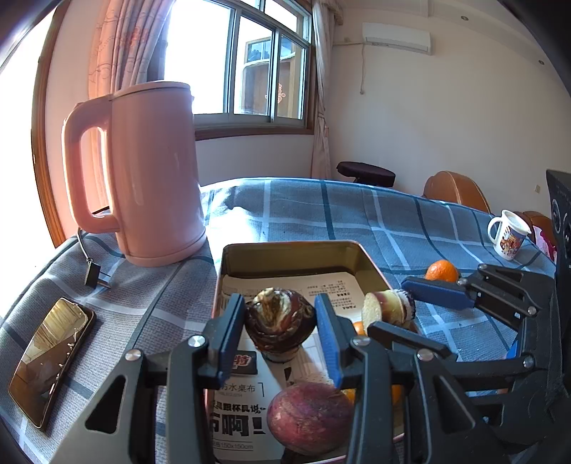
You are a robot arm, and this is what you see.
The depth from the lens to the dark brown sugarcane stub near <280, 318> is 10.8 cm.
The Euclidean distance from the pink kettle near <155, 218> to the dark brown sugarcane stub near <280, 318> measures 20.9 cm.
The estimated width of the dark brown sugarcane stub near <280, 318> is 3.6 cm.
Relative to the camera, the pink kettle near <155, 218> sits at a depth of 23.4 cm.
